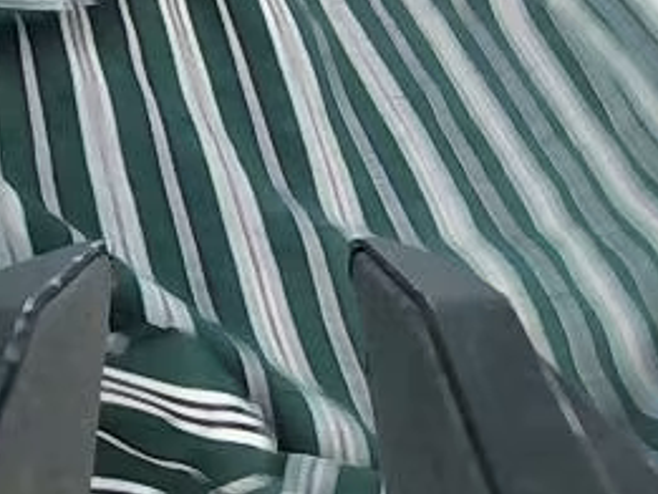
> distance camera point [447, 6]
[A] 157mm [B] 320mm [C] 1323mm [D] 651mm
[B]
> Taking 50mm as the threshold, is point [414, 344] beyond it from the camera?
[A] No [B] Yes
[B]
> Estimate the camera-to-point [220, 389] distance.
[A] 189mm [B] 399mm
[A]
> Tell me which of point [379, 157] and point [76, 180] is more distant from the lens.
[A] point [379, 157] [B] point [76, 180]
[A]
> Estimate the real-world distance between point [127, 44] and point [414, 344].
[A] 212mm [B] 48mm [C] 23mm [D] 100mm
[A]
